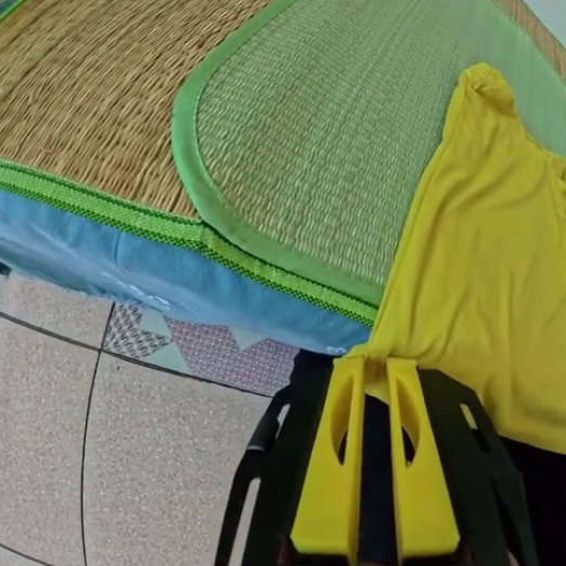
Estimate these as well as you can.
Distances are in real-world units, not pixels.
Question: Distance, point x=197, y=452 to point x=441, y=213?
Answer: 81.3 centimeters

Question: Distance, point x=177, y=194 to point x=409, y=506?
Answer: 20.3 centimeters

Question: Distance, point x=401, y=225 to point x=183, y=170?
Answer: 16.8 centimeters

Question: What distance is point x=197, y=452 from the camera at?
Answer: 74.9 centimeters

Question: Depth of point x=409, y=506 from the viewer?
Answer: 5.2 centimeters

